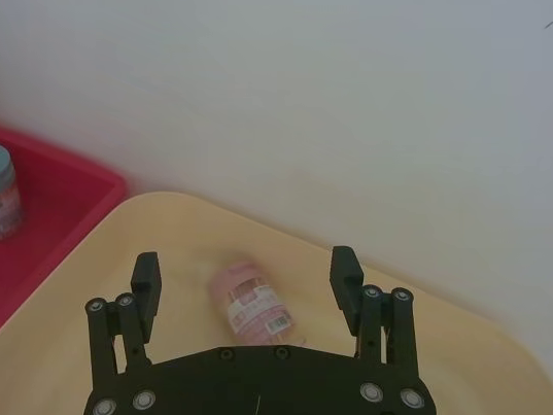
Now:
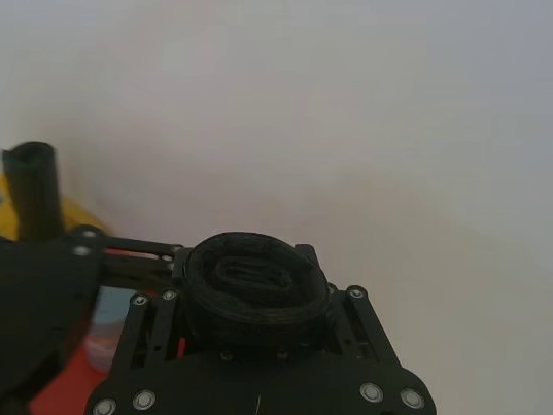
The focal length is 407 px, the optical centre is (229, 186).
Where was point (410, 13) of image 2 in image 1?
out of view
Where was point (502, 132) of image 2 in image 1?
out of view
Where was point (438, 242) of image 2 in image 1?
[266, 24]
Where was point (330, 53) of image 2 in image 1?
out of view
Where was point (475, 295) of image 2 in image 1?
[302, 69]
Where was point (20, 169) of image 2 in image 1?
out of view
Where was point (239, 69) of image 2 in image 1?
out of view
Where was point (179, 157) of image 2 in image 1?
out of view
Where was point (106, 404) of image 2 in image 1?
on the gripper
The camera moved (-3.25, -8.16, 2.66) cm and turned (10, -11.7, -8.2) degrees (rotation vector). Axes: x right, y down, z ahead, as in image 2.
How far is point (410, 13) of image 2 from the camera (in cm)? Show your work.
Match in image 1: out of view, so can't triangulate
Depth by eye ~ 19.6 cm
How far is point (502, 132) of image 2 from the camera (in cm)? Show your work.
Match in image 1: out of view, so can't triangulate
Depth by eye ~ 19.2 cm
